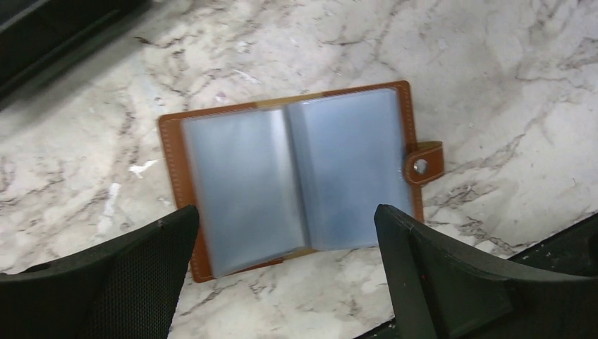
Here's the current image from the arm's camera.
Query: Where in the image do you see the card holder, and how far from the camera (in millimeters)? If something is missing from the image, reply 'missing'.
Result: (293, 176), 194 millimeters
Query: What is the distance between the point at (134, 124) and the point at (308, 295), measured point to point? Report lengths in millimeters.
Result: 161
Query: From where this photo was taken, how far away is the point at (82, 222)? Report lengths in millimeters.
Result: 192
